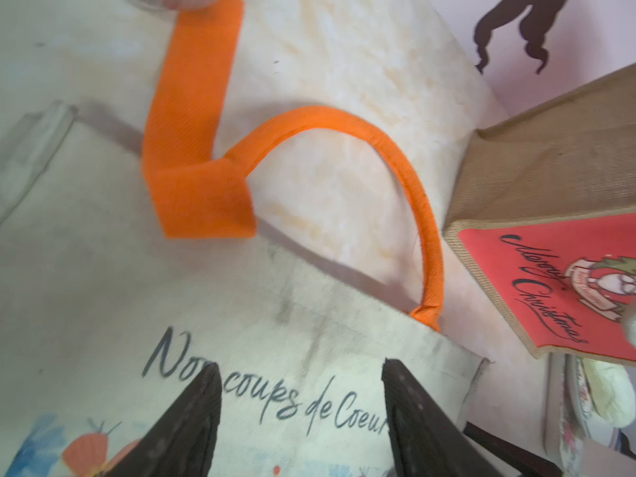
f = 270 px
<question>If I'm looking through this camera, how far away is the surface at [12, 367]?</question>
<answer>10 centimeters</answer>
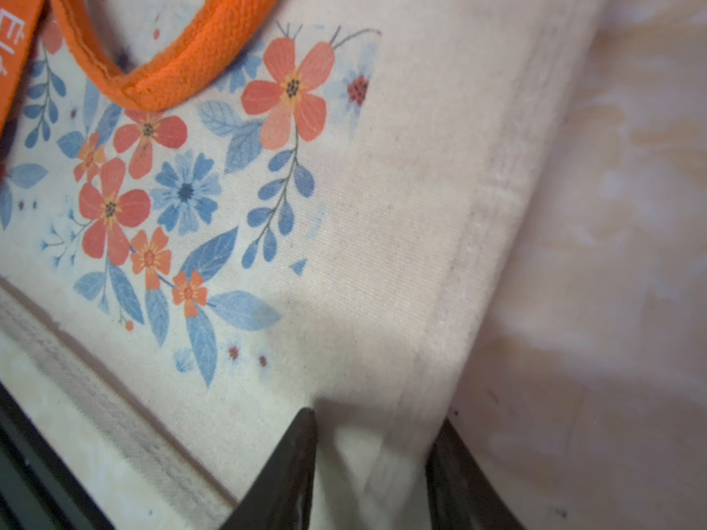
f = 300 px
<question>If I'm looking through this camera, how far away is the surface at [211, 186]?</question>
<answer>12 centimeters</answer>
